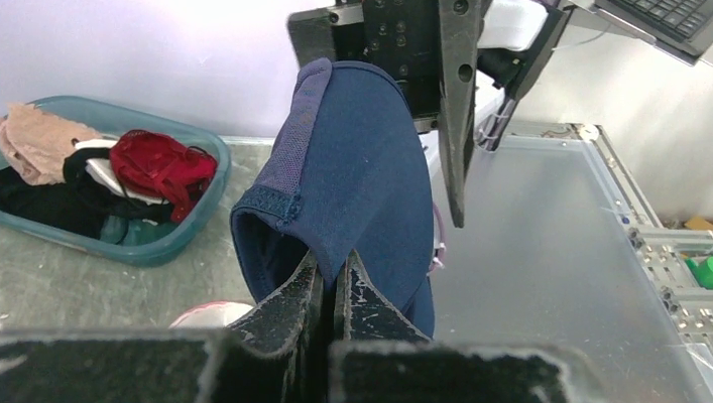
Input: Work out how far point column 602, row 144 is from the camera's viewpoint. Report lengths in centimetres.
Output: 93.4 centimetres, roughly.
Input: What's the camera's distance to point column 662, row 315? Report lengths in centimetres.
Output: Approximately 67.6 centimetres.
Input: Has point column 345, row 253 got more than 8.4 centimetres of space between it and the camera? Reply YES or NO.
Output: YES.
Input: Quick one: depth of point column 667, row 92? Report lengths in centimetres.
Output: The camera is 102.8 centimetres from point column 667, row 92.
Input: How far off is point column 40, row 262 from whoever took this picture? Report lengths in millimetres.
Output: Around 612 millimetres.
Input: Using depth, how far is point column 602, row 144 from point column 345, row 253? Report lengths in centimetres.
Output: Roughly 98.3 centimetres in a straight line.
